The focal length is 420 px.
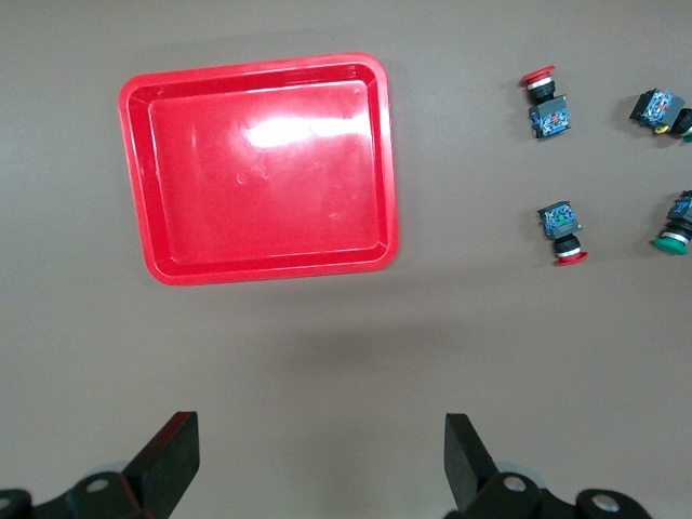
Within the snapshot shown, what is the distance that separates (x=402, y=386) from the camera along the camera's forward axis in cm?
59.1

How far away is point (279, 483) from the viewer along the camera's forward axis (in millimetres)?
626

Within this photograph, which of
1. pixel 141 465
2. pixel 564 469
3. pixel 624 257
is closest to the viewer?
pixel 141 465

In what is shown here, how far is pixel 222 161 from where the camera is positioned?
0.545 m

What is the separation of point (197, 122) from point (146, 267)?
0.208 metres

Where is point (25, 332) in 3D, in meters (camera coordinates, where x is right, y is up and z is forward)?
(-0.465, -0.098, 0.596)

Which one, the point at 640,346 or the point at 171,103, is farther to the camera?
the point at 640,346

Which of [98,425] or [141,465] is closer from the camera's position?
[141,465]

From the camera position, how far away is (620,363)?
575 mm

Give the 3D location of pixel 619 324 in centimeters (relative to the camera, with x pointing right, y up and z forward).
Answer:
(36.7, -8.3, 56.6)

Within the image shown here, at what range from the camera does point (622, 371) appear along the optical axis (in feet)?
1.893

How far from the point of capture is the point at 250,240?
56.1 centimetres

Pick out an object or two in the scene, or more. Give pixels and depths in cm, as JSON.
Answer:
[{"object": "red tray", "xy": [261, 169], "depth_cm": 54.5}, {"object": "red buttons", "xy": [544, 101], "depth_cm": 50.2}]

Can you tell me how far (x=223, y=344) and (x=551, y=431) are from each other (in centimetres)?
48.5

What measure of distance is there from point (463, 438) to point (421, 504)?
0.588 meters

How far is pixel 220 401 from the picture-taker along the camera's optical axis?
0.604 m

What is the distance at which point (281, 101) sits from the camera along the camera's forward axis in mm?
529

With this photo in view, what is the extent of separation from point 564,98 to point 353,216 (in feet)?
0.955
